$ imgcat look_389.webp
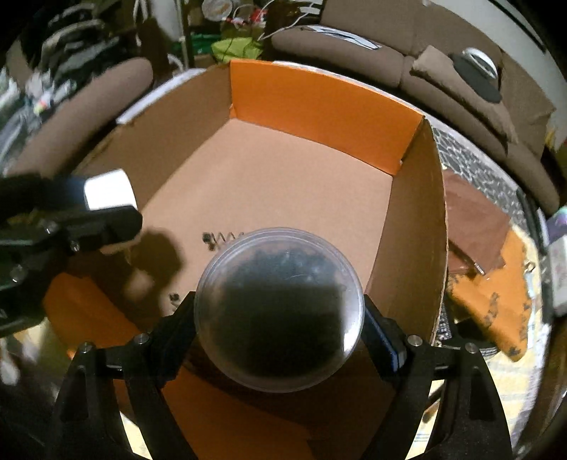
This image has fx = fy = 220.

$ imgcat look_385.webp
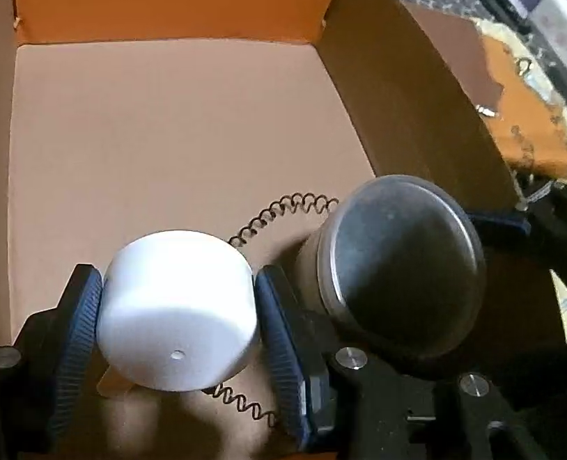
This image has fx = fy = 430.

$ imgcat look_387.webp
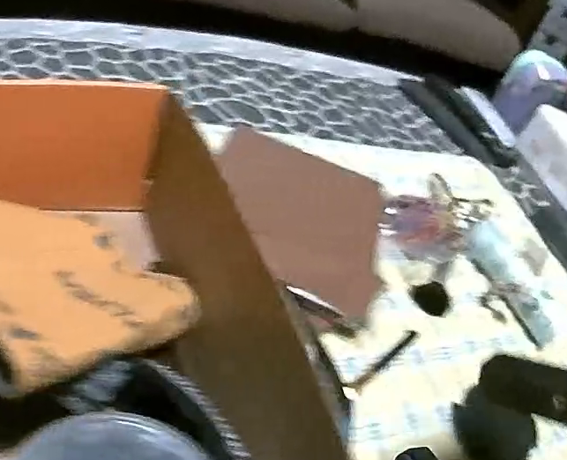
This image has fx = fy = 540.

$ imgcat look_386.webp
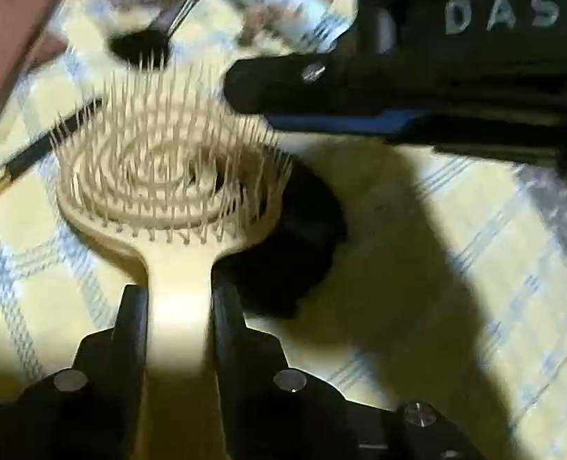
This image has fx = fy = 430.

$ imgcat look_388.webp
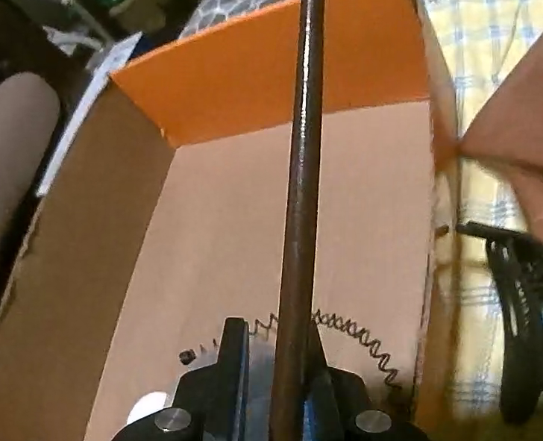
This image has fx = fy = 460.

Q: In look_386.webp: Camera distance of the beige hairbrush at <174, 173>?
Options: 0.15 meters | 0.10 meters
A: 0.15 meters
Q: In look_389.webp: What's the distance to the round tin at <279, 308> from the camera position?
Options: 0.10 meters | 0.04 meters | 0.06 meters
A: 0.10 meters
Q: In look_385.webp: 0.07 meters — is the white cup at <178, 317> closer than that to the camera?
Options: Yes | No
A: No
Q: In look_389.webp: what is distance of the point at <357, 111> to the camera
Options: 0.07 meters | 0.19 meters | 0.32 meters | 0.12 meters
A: 0.19 meters
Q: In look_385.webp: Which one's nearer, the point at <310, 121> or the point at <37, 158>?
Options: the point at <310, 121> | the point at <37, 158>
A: the point at <37, 158>
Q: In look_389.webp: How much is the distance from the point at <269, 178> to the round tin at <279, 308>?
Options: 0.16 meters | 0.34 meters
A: 0.16 meters
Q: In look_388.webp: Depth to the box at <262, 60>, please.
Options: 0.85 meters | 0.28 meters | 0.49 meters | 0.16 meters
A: 0.28 meters
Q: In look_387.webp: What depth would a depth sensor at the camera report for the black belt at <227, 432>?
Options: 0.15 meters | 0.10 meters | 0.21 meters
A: 0.21 meters
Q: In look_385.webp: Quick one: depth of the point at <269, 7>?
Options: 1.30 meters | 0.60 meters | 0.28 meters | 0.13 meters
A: 0.28 meters
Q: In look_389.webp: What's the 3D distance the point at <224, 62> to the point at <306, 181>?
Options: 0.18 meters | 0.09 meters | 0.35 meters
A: 0.18 meters
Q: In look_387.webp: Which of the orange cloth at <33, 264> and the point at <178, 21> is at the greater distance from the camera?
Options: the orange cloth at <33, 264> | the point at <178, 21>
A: the point at <178, 21>
